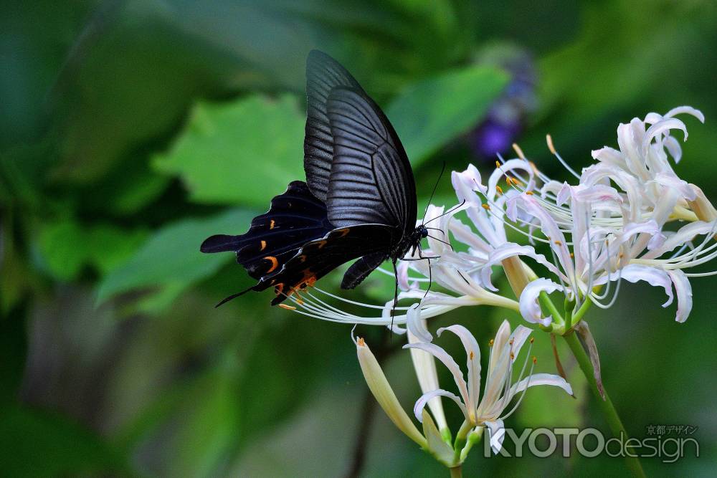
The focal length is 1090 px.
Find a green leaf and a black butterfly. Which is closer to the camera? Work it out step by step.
Green leaf: pixel (173, 257), depth ≈ 46.1 cm
Black butterfly: pixel (334, 194), depth ≈ 33.0 cm
Compare the depths: 33.0 < 46.1
Closer: black butterfly
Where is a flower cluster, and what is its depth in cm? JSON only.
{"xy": [569, 230], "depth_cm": 33.3}
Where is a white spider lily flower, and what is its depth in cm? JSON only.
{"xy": [495, 379], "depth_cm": 30.6}
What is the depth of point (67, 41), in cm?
56.8
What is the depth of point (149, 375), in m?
0.641
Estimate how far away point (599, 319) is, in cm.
50.9
